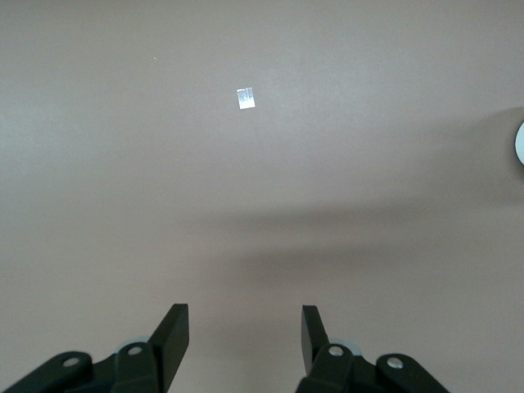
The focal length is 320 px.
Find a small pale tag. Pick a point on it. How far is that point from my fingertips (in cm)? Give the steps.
Where the fingertips would meet: pixel (244, 320), depth ≈ 16.4 cm
Small pale tag: pixel (245, 97), depth ≈ 49.8 cm
Ahead = object depth − fingertip depth = 49.8 − 16.4 = 33.4 cm
Right of the fingertips ≈ -2.0 cm
Down from the fingertips ≈ -22.3 cm
Distance = √(ahead² + right² + down²) = √(33.4² + (-2.0)² + (-22.3)²) = 40.2 cm
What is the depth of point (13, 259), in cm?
59.8
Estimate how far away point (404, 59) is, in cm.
46.1
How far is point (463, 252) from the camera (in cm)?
49.8
